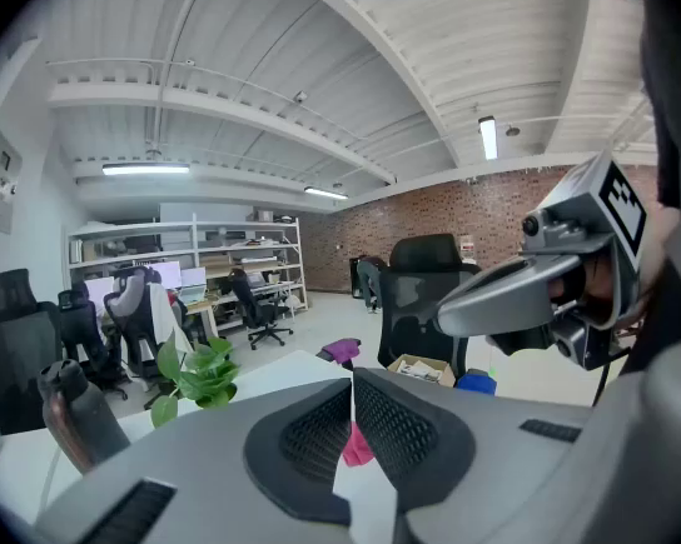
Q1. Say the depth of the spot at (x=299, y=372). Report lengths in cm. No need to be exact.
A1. 53

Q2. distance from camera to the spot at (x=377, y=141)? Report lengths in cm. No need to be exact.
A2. 271

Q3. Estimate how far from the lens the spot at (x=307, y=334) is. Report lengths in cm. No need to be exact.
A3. 267

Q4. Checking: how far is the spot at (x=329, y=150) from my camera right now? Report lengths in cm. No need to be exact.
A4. 262

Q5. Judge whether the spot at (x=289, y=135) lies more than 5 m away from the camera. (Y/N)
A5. N

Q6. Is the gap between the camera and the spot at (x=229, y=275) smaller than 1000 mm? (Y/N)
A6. N

